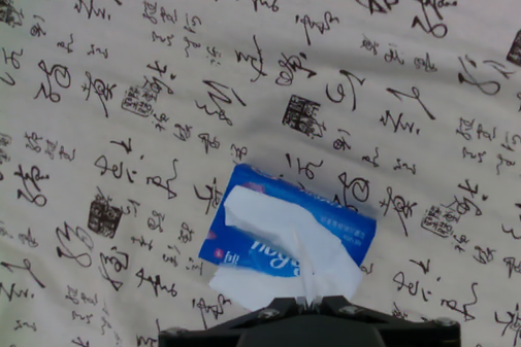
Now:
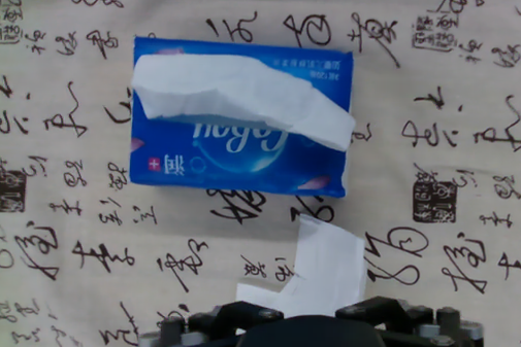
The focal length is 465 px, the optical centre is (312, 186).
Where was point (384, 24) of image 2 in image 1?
[407, 202]
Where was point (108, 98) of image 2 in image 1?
[199, 180]
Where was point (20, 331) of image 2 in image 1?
[78, 311]
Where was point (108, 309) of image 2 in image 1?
[147, 321]
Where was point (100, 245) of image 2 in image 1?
[156, 276]
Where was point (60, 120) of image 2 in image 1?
[158, 181]
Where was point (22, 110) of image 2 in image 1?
[134, 165]
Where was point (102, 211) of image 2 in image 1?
[166, 253]
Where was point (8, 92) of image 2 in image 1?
[129, 150]
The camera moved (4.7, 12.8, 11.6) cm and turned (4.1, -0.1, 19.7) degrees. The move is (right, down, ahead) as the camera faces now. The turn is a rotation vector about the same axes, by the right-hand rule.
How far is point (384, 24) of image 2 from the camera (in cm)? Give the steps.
Match in image 1: (407, 202)
Lens distortion: small
Corrected for the turn = (407, 202) rotated by (-4.1, 0.1, -19.7) degrees = (414, 202)
Parallax in y = 202 − 24 = 178 px
Pixels from centre = 202 − 186 = 16 px
Depth = (focal length × move down − pixels from centre × move ahead) ÷ parallax = (465 × 12.8 − 16 × 11.6) ÷ 178 = (5952 − 185.6) ÷ 178 = 5766.4 ÷ 178 = 32.4 cm
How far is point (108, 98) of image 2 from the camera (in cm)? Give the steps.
Match in image 1: (199, 180)
Lens distortion: small
Corrected for the turn = (199, 180) rotated by (-4.1, 0.1, -19.7) degrees = (210, 251)
Parallax in y = 251 − 98 = 153 px
Pixels from centre = 251 − 186 = 65 px
Depth = (focal length × move down − pixels from centre × move ahead) ÷ parallax = (465 × 12.8 − 65 × 11.6) ÷ 153 = (5952 − 754) ÷ 153 = 5198 ÷ 153 = 34.0 cm
